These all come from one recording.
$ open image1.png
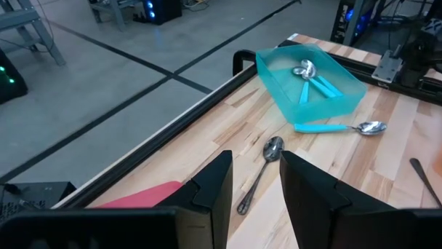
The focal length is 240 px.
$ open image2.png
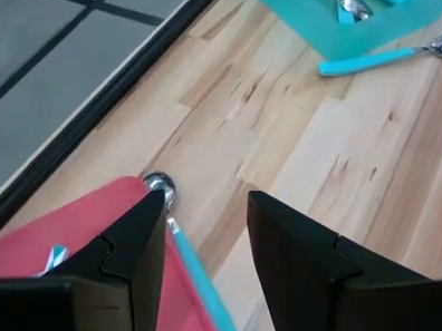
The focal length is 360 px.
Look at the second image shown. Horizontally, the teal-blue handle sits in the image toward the right.
